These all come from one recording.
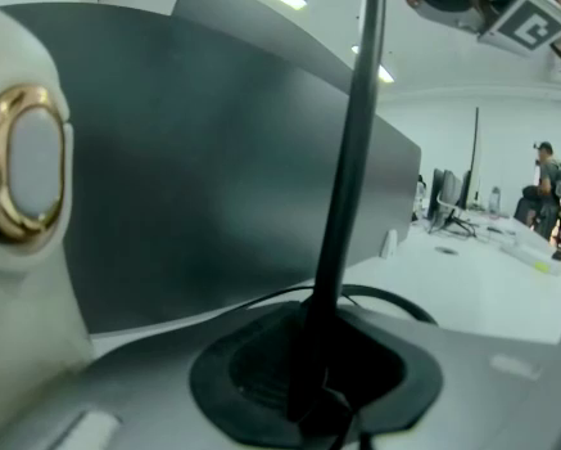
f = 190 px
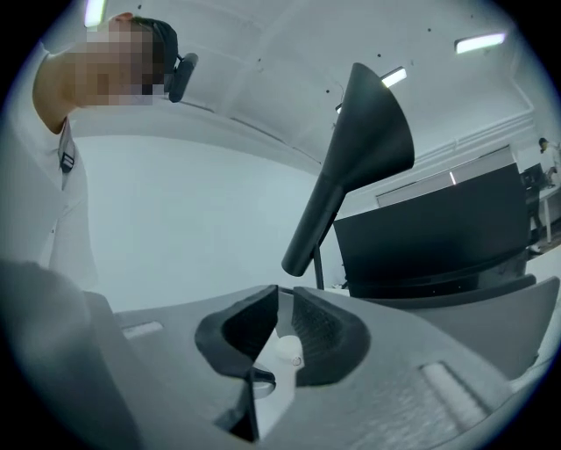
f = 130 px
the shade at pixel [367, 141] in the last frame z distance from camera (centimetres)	11.6
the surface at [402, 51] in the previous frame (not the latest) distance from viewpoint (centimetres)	236.0
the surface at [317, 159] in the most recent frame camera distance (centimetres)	342.6
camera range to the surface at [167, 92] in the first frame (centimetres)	11.7
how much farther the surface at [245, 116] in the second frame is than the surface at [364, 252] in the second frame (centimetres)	174.0
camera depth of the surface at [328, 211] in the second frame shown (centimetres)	17.5
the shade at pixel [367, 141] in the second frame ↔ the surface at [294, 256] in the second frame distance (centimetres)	18.2
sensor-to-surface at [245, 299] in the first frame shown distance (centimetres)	21.9
